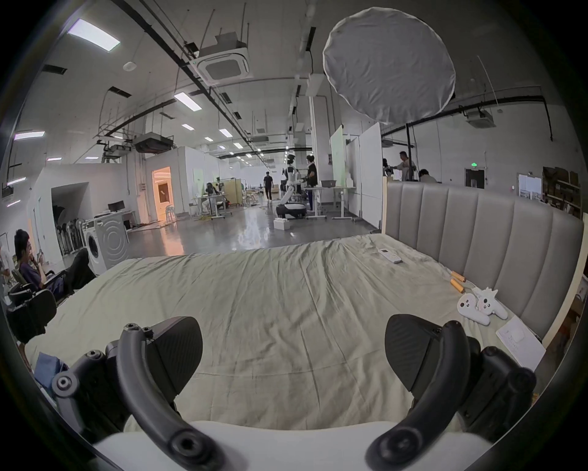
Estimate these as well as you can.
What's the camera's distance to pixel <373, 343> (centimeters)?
About 33cm
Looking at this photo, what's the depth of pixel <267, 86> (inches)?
About 187in
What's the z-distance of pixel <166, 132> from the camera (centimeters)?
About 497cm
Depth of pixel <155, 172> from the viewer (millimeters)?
About 5621mm
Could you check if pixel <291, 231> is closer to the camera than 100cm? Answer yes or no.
No
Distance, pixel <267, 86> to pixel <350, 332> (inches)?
About 285in
